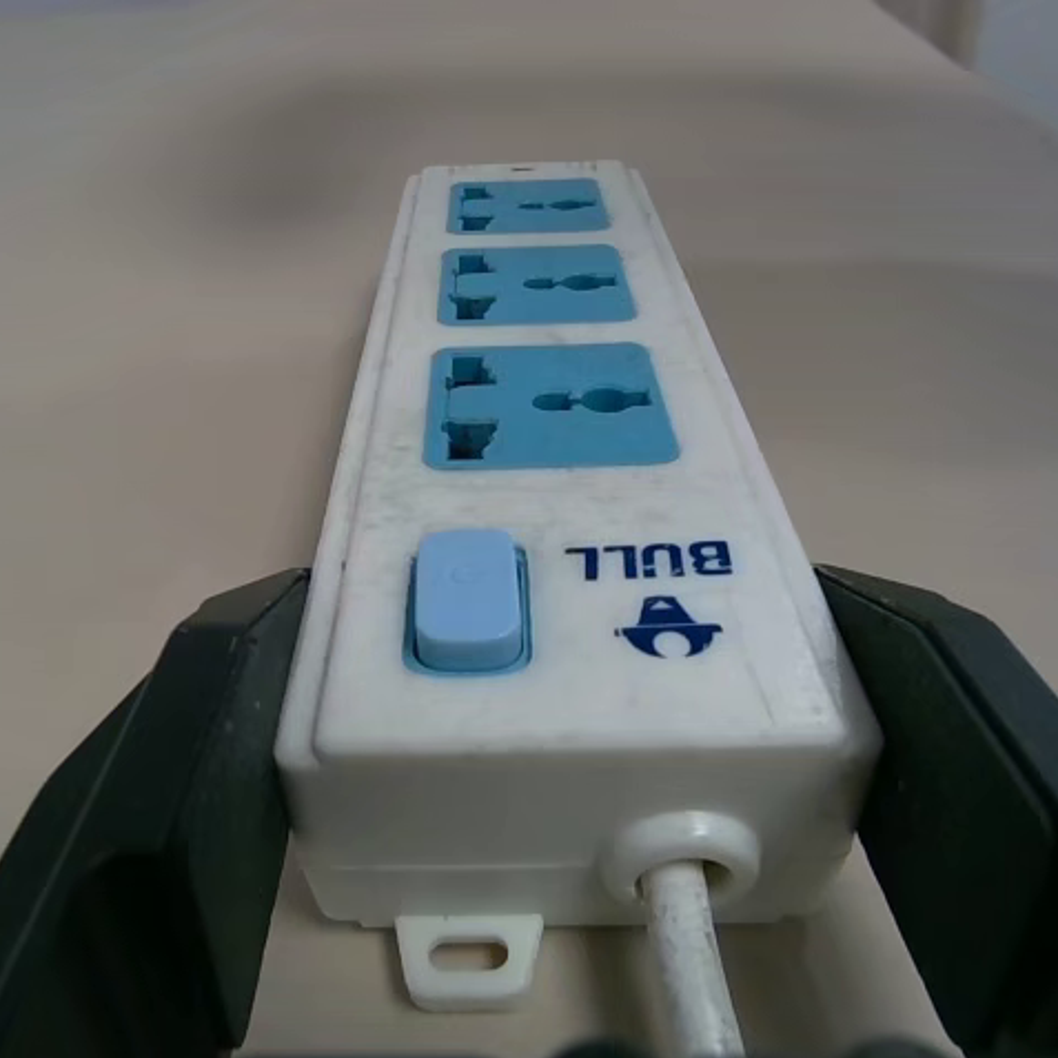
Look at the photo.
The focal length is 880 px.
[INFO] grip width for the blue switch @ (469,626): 0.011m
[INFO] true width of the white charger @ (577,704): 0.057m
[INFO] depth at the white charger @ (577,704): 0.080m
